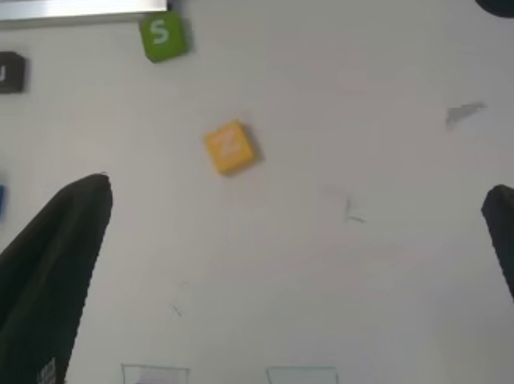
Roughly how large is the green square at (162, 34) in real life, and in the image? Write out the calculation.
Physical size ≈ 3.5 cm
Endpoints: (158, 12), (168, 58)
Size in pixels = √((168 − 158)² + (58 − 12)²) = 47 px
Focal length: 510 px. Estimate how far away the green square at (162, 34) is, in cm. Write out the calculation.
Distance from the camera = focal length × physical size ÷ size in pixels = 510 × 3.5 ÷ 47 = 38.0 cm
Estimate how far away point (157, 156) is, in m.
0.390
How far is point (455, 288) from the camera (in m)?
0.351
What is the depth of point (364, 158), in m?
0.367
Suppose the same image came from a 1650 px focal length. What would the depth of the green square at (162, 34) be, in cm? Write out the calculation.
Distance from the camera = focal length × physical size ÷ size in pixels = 1650 × 3.5 ÷ 47 = 122.9 cm
